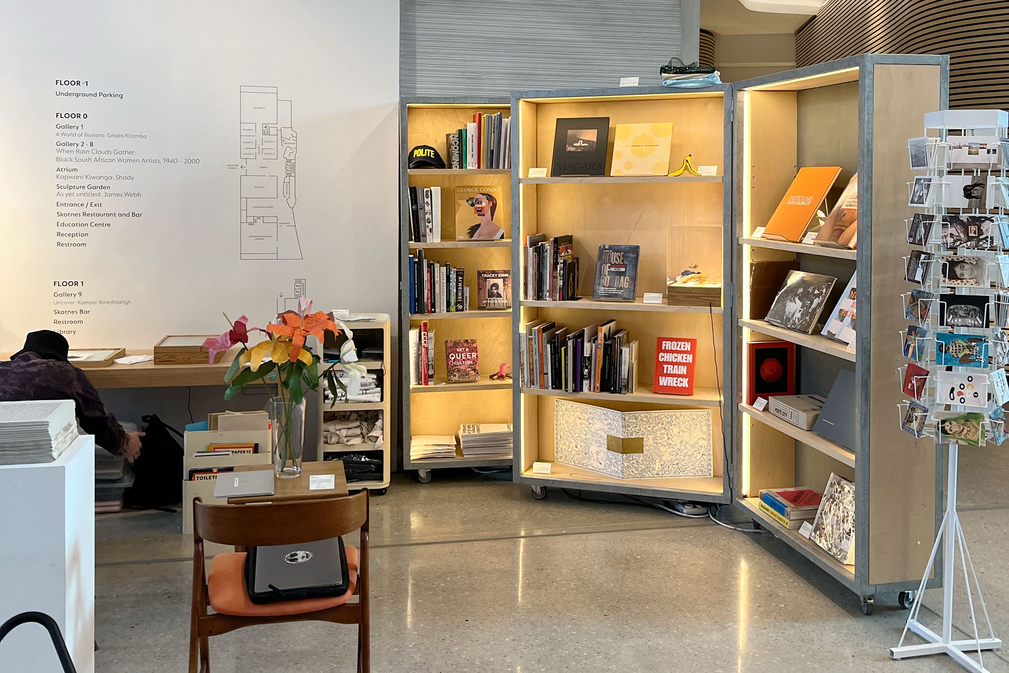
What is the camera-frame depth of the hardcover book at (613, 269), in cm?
472.7
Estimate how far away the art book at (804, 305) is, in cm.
402.7
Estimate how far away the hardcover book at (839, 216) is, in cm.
368.4
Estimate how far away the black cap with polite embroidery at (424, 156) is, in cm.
518.8
